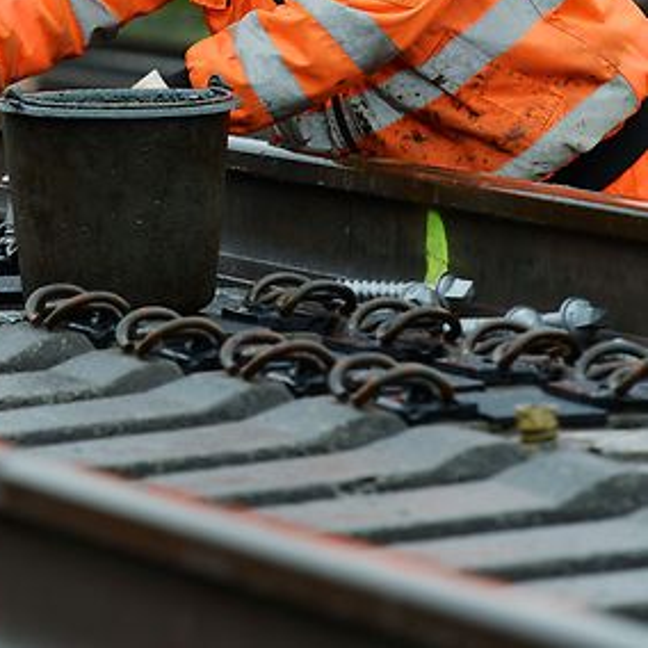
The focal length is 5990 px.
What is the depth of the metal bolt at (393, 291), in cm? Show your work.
Edge pixels: (341, 284), (433, 288)
Actual size: about 15.0 cm
Size in pixels = sqrt((433 - 341)^2 + (288 - 284)^2) = 92 px
Depth = focal length * actual size / size in pixels = 5990 * 15.0 / 92 = 976.6 cm
